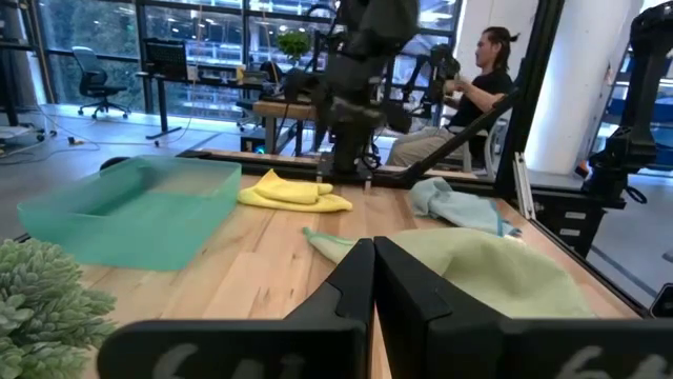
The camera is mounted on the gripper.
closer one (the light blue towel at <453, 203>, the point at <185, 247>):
point at <185, 247>
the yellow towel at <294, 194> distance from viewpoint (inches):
22.9
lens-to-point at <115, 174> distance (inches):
19.6
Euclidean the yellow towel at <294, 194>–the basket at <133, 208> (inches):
9.7
